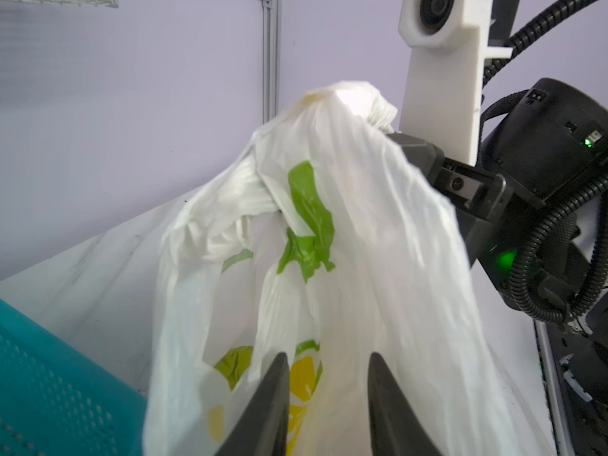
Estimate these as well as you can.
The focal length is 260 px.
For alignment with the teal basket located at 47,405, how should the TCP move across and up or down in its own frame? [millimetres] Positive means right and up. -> (-251, -155)
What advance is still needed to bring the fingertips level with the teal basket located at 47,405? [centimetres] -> 8.1
